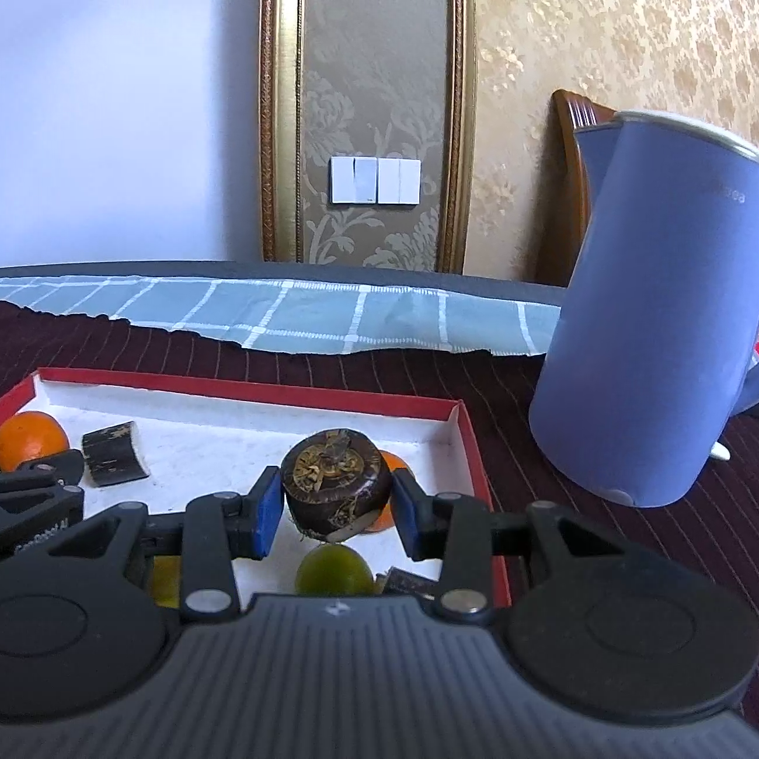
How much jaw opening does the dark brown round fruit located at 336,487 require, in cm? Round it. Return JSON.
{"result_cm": 3}
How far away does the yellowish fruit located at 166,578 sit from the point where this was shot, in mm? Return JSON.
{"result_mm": 153}
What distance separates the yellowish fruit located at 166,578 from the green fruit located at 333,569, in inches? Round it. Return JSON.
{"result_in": 3}
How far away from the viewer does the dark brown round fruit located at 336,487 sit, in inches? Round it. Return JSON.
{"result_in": 5}
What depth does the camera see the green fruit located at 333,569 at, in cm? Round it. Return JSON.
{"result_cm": 16}
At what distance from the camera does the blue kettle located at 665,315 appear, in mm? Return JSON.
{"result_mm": 181}
